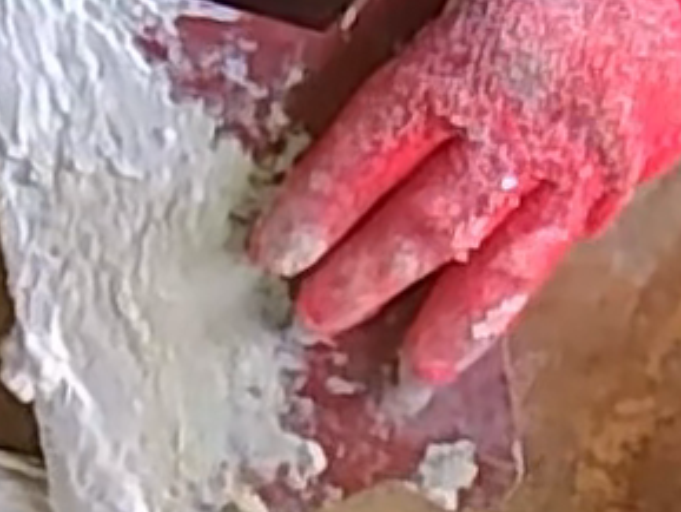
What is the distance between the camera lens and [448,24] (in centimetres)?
36.6

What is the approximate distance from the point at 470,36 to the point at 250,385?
0.114 m

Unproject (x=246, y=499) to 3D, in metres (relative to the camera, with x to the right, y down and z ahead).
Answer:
(-0.025, 0.064, 0.431)

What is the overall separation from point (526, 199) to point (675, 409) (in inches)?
4.65

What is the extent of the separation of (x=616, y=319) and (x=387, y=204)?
0.117m

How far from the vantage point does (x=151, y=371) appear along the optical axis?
0.424m

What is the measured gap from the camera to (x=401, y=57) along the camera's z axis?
0.370 metres

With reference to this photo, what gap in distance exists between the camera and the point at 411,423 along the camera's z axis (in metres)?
0.417

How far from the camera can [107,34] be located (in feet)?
1.295

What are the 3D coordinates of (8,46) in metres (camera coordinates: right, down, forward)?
(-0.081, -0.051, 0.398)

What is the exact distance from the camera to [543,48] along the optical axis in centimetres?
35.8

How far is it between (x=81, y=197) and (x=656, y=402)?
174 mm

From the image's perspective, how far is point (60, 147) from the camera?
15.96 inches

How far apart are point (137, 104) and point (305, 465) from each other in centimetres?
10.4

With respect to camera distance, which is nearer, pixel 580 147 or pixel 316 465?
pixel 580 147

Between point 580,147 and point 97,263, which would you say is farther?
point 97,263

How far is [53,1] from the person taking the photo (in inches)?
15.49

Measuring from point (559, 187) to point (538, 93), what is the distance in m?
0.025

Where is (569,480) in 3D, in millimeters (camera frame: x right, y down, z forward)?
(64, 63, 460)

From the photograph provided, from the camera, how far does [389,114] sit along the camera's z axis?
370 millimetres
